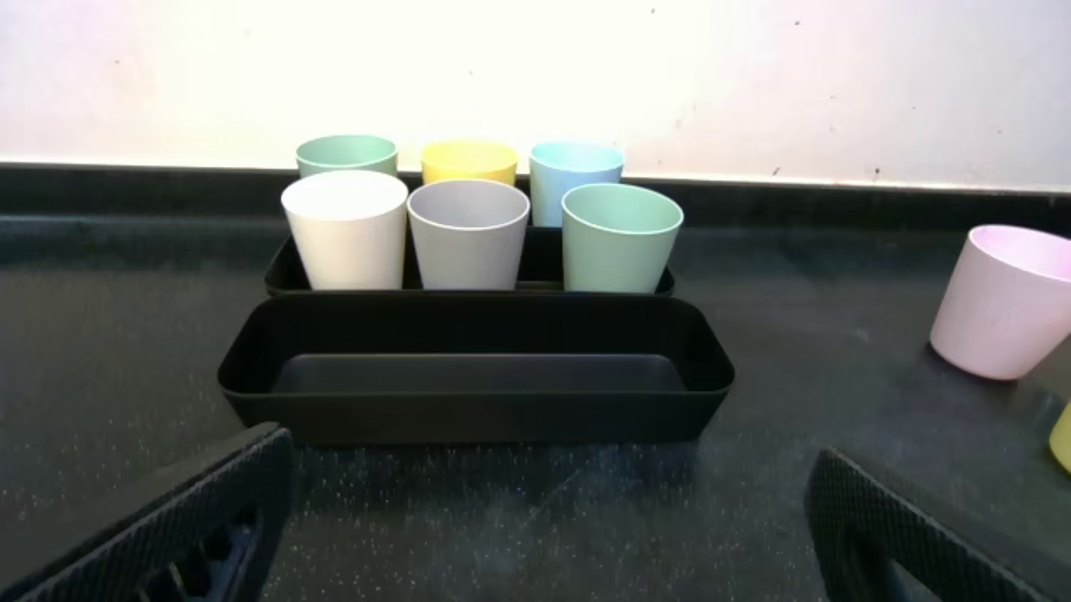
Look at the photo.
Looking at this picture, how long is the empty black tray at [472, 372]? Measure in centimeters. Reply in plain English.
The longest side of the empty black tray at [472, 372] is approximately 26.2 centimeters.
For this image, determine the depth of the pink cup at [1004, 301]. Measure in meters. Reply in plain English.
From the lens, the pink cup at [1004, 301] is about 0.325 meters away.
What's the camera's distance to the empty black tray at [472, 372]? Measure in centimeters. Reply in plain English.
In this image, the depth of the empty black tray at [472, 372] is roughly 33.3 centimeters.
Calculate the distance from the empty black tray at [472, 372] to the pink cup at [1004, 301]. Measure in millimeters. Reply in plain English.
Measured point to point, the empty black tray at [472, 372] and the pink cup at [1004, 301] are 325 millimeters apart.
